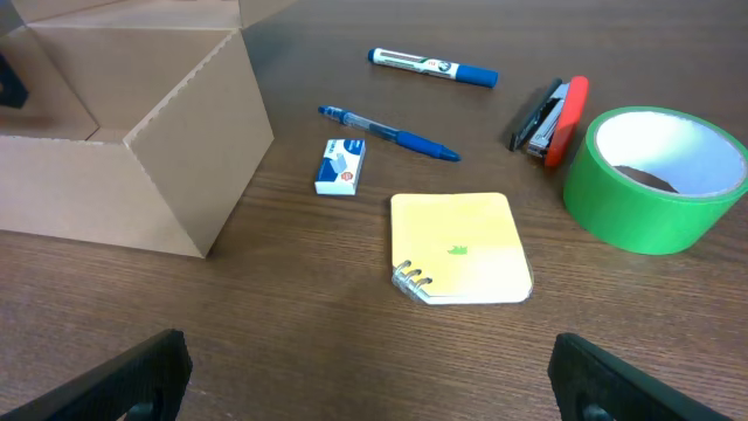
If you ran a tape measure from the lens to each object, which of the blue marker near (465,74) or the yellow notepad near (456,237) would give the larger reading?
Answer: The blue marker.
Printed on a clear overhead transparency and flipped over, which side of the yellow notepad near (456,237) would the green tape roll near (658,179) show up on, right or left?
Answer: Left.
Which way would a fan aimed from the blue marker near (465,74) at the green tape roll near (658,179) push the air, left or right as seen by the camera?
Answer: Right.
